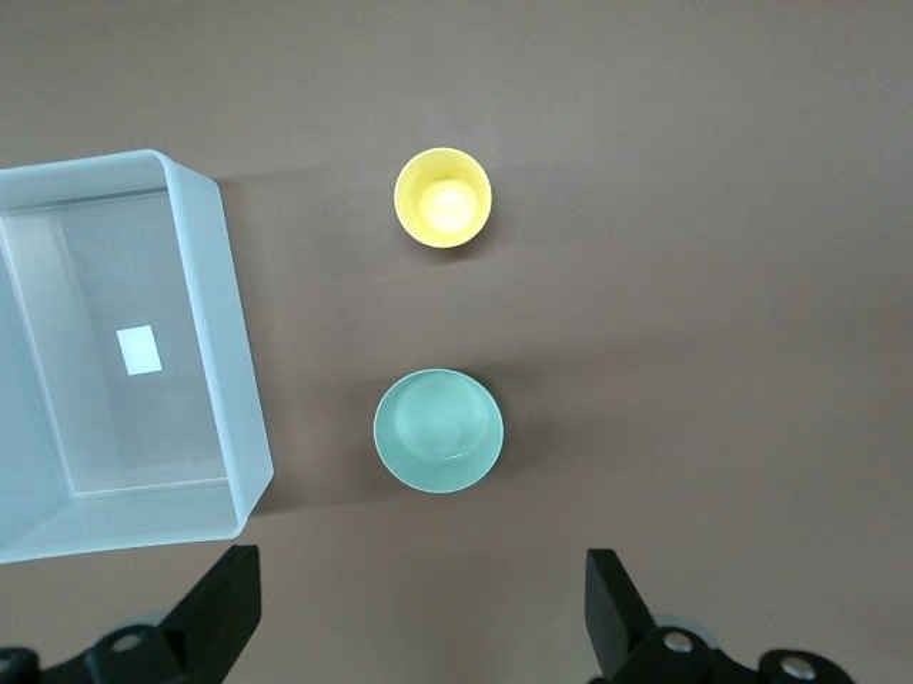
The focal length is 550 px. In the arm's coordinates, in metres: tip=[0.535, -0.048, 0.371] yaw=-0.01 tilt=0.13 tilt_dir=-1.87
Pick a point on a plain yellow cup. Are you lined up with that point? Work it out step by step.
Plain yellow cup: pixel (442, 193)
Spot straight below the gripper: (464, 331)
Gap right in the picture: about -0.016 m
Gap up in the picture: about 0.129 m
Picture right, in the arm's axes = (cos(yaw), sin(yaw)) = (cos(-0.01), sin(-0.01)) = (1.000, -0.010)
Picture up, in the arm's axes = (-sin(yaw), cos(yaw)) = (0.010, 1.000)
Move = gap right * picture right + gap up * picture up = -0.016 * (1.000, -0.010) + 0.129 * (0.010, 1.000) = (-0.015, 0.129) m
Target = tip + move = (0.535, -0.048) + (-0.015, 0.129) = (0.520, 0.081) m
Length of the move = sqrt((-0.015)^2 + 0.129^2) = 0.130 m
Lined up (within 0.02 m)? 0.130 >= 0.02, so no
